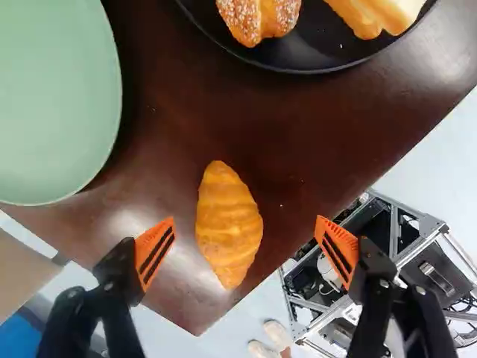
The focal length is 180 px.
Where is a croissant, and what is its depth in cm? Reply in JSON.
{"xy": [229, 223], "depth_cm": 16.3}
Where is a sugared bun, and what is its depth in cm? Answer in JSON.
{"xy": [252, 20], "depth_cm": 11.7}
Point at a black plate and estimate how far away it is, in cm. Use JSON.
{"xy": [322, 45], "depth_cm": 15.7}
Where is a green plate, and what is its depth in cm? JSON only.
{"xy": [62, 92], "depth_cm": 16.3}
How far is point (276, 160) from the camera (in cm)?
18.9
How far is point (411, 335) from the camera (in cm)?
9.0
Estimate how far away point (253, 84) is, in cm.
16.9
